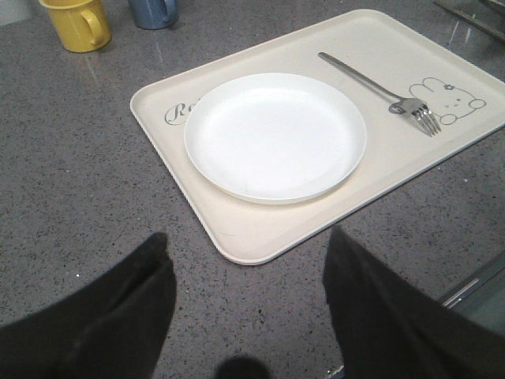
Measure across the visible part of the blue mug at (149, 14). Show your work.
Real size ≈ 6.5 cm
Opposite edges: (132, 14), (177, 14)
Size in the image = 177 - 132 = 45 px
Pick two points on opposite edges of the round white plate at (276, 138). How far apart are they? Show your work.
Real size ≈ 18.1 cm
Opposite edges: (184, 138), (365, 138)
Size in the image = 365 - 184 = 181 px
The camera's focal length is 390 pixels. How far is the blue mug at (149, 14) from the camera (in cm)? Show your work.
Depth = focal length * real size / size in the image = 390 * 6.5 / 45 = 56.3 cm
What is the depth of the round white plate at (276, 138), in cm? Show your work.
Depth = focal length * real size / size in the image = 390 * 18.1 / 181 = 39.0 cm
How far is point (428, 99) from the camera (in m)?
0.436
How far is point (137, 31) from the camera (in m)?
0.559
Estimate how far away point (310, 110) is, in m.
0.432
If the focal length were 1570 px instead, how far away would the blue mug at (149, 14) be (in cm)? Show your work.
Depth = focal length * real size / size in the image = 1570 * 6.5 / 45 = 226.8 cm
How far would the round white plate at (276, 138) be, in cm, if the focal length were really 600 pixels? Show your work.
Depth = focal length * real size / size in the image = 600 * 18.1 / 181 = 60.0 cm
